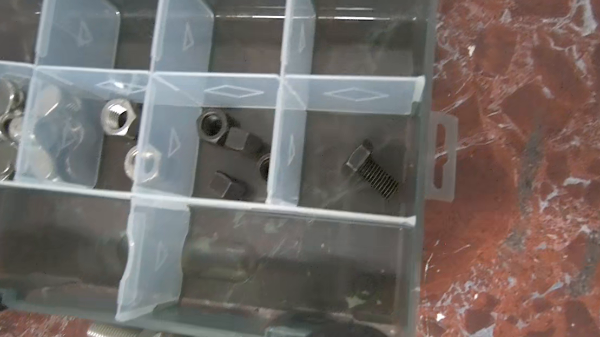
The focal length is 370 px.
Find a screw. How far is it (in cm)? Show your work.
Location: (361, 163)
Endpoints: (355, 151), (397, 187)
Span in pixels = √((397 - 355)² + (187 - 151)²) = 55 px
Actual span ≈ 3.4 cm
Distance from the camera = focal length · actual span / span in pixels = 370 · 3.4 / 55 = 22.9 cm
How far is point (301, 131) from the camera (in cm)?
22.8
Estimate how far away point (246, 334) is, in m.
0.187
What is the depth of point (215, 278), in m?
0.240
